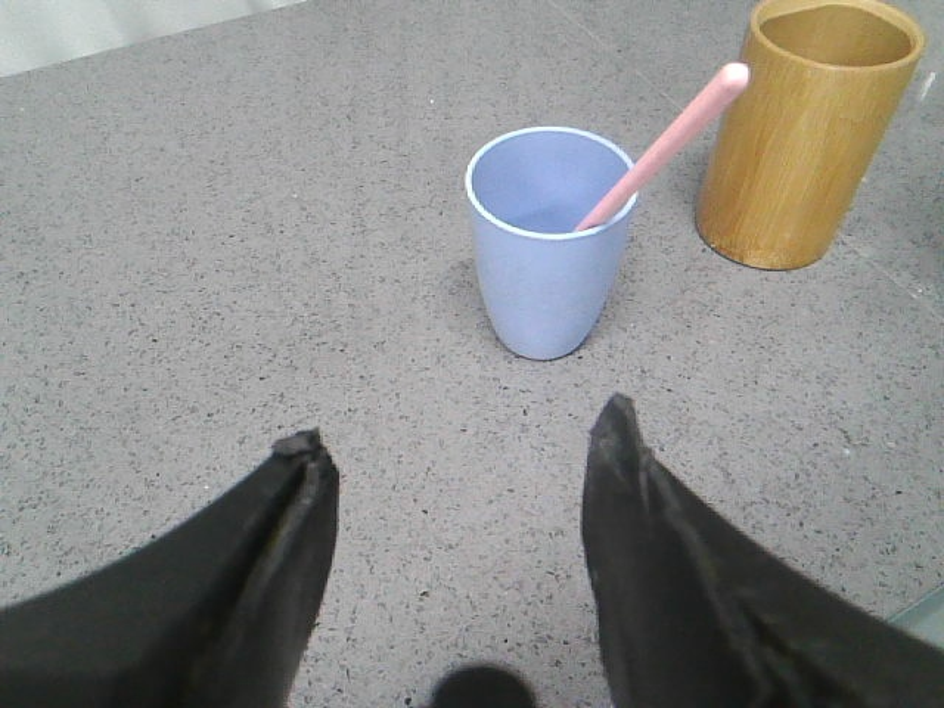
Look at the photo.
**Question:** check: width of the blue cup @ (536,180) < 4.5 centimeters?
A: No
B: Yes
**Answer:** A

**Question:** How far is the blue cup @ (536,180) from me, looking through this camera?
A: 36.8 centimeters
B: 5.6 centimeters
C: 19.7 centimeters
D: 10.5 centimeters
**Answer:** A

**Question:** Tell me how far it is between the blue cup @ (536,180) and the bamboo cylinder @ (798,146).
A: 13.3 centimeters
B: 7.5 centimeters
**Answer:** A

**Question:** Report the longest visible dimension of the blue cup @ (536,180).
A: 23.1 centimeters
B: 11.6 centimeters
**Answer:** B

